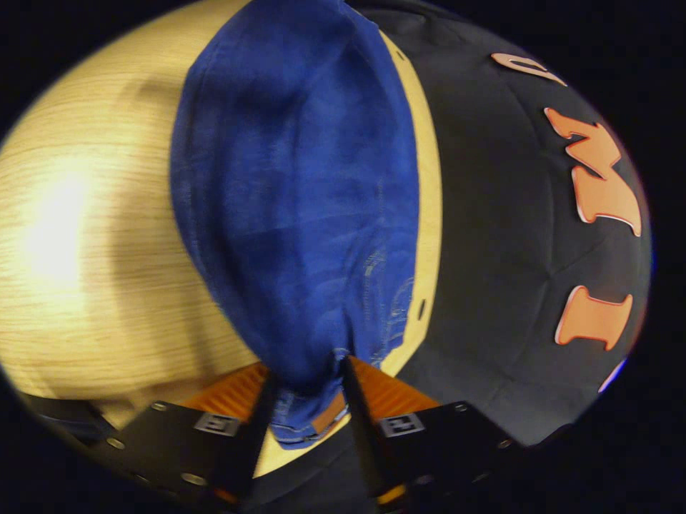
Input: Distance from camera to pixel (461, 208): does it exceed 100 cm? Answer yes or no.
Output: no
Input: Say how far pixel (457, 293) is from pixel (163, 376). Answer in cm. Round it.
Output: 62 cm
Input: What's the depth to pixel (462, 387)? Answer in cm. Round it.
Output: 48 cm
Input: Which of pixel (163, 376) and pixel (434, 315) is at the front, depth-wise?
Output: pixel (163, 376)
